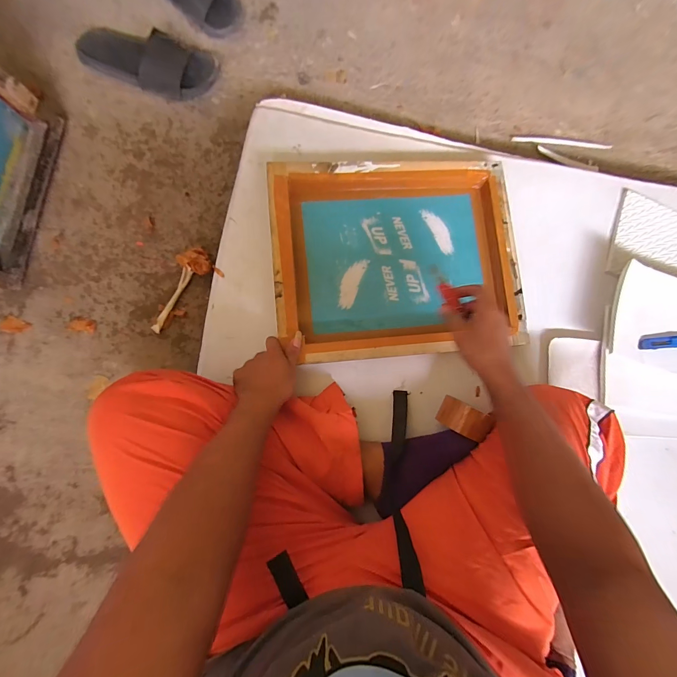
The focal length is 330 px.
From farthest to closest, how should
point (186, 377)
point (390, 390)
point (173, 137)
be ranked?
point (173, 137), point (390, 390), point (186, 377)

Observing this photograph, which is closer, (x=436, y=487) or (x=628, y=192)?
(x=436, y=487)

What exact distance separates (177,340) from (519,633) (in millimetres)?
677

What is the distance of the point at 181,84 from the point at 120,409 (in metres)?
0.662

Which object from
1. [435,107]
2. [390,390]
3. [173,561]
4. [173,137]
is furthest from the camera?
[435,107]

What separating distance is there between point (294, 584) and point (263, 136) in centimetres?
72.1

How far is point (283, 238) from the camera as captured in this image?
0.591m

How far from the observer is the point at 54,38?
2.218 ft

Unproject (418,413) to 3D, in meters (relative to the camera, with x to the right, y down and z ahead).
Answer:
(0.152, 0.142, 0.627)

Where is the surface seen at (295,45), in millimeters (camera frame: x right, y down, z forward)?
(-96, -657, 744)

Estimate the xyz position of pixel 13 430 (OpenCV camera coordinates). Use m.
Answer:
(-0.582, 0.165, 0.593)

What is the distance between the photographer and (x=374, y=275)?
2.112 ft

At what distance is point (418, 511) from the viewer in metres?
0.481

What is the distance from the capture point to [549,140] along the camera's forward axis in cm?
80.8

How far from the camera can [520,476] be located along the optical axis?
1.321ft

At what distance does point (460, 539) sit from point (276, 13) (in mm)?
1079

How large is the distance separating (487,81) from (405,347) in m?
0.695

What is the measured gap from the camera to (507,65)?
31.52 inches

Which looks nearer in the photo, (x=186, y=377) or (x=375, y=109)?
(x=186, y=377)

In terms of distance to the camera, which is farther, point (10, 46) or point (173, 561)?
point (10, 46)

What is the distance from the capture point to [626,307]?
62.3 centimetres

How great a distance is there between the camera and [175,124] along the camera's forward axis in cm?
69.2

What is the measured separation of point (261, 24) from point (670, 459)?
1244 millimetres
